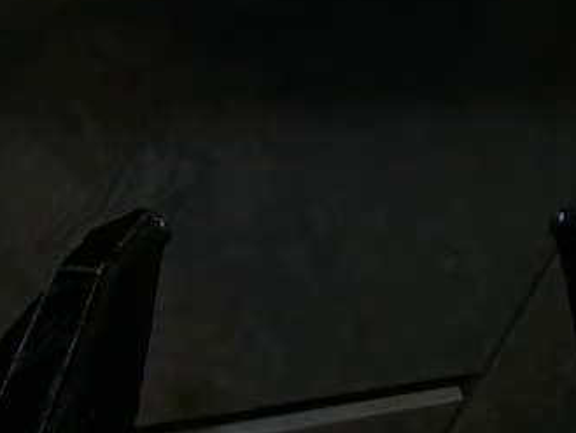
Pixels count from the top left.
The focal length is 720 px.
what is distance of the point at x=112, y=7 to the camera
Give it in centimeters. 14.4 centimeters.
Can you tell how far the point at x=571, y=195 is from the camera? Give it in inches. 8.9 inches.
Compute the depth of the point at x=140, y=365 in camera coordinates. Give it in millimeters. 101 millimeters.
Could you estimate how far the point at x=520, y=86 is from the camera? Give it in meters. 0.187 meters.
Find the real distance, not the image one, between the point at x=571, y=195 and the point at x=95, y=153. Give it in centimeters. 14.8 centimeters.
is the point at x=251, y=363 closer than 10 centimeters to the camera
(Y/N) N.
